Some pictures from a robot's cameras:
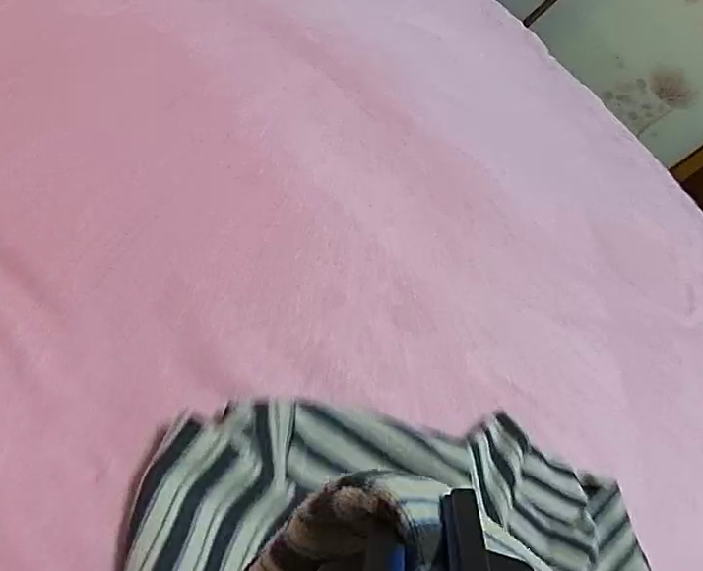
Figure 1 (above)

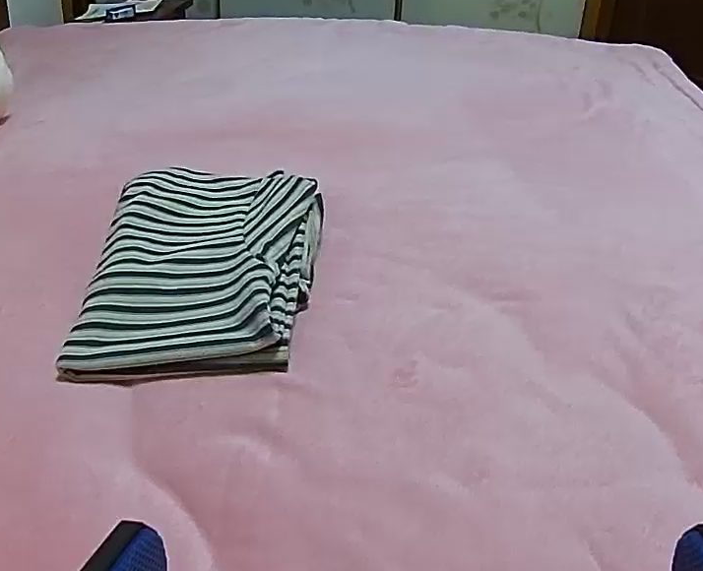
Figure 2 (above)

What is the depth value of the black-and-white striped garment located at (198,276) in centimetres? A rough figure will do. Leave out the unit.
66
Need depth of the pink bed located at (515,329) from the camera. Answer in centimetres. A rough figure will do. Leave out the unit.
63
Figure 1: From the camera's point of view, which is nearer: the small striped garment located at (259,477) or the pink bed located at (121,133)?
small striped garment
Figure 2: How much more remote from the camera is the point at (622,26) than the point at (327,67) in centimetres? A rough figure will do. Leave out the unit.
130
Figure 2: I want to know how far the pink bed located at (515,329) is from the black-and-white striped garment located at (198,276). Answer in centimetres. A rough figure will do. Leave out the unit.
35
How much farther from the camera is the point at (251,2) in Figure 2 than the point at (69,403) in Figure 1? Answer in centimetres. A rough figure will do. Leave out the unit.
198
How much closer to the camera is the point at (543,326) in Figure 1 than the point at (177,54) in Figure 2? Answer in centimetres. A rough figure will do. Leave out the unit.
91
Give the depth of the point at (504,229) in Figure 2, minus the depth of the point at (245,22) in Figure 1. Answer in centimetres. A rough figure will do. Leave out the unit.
28
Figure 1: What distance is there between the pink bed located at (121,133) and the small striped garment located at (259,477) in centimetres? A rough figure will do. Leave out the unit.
22
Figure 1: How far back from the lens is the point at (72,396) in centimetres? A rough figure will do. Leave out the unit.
23
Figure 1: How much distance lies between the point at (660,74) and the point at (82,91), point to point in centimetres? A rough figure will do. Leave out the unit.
186
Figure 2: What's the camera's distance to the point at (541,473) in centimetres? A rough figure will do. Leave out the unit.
49
